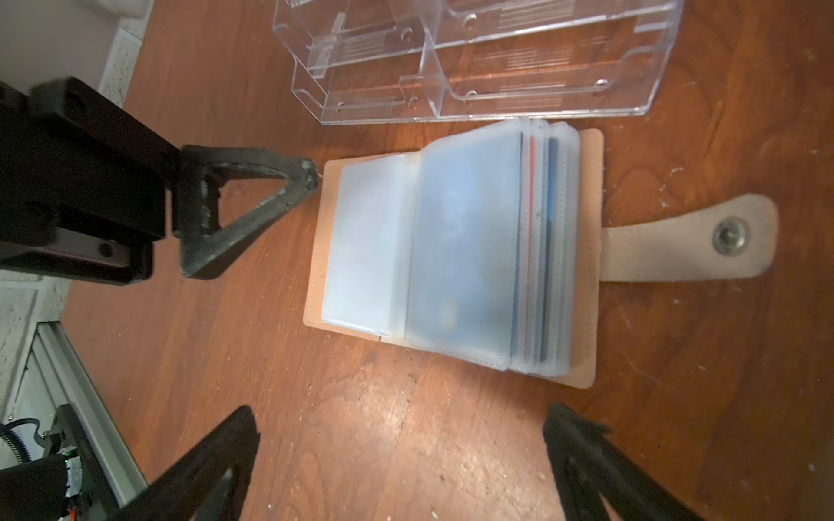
Sideways, where's the card holder at <450, 252> compared to the fingertips? Give it in cm.
=> Right: 2 cm
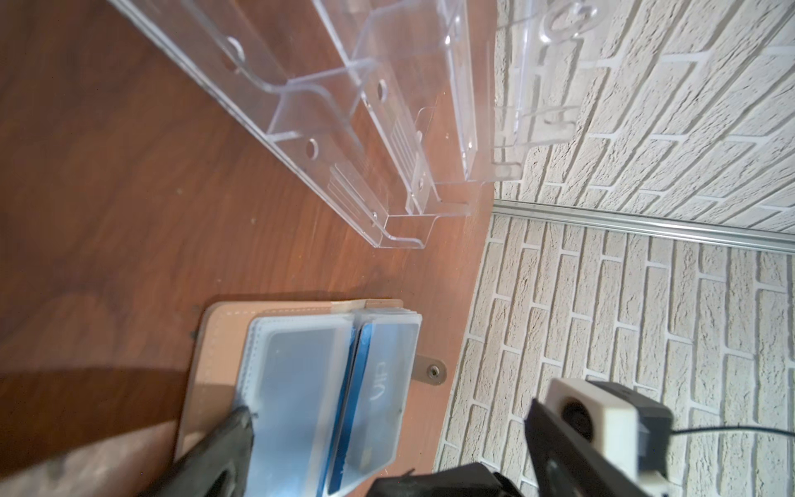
Sideways, where's the open card holder at <220, 345> compared to the fingertips? Give it in cm.
=> Left: 5 cm
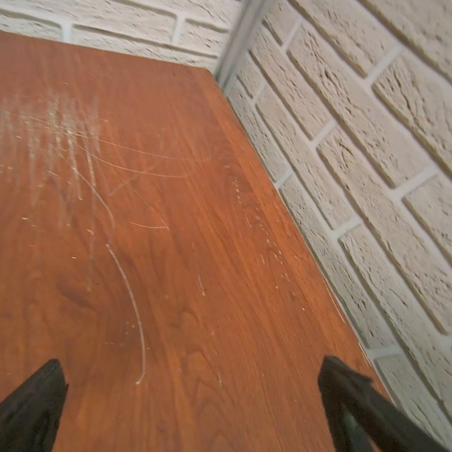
Sideways, where's the scratches at <46, 135> compared to the fingertips? Give it in cm.
=> Left: 17 cm
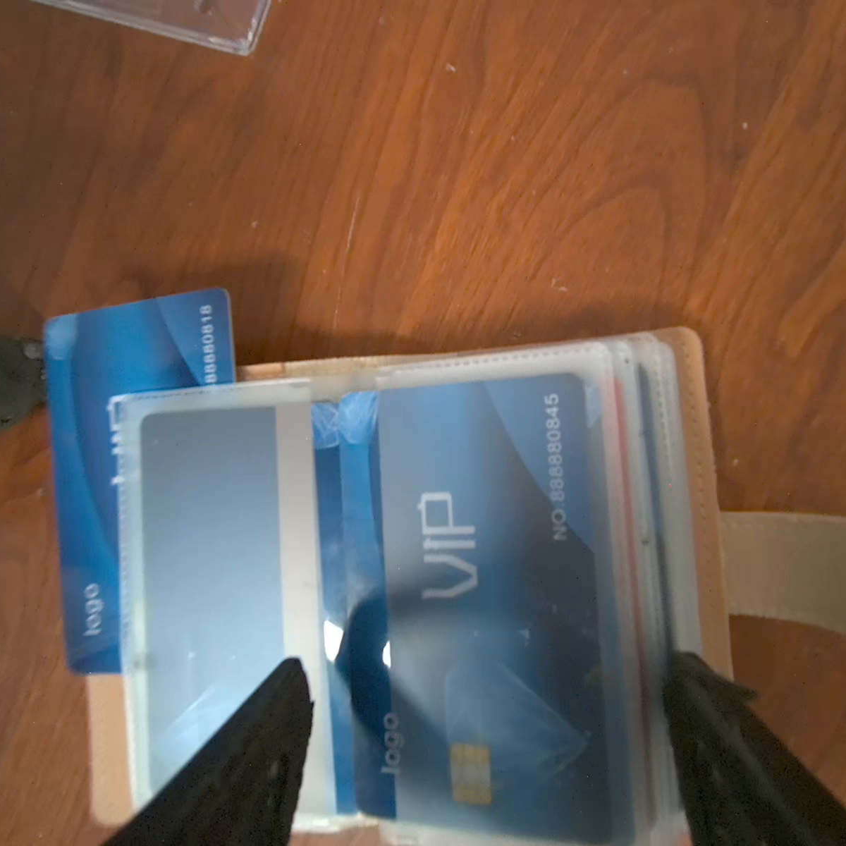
Sideways, where's the open card holder at <343, 512> compared to the fingertips? Give it in cm.
=> Left: 3 cm
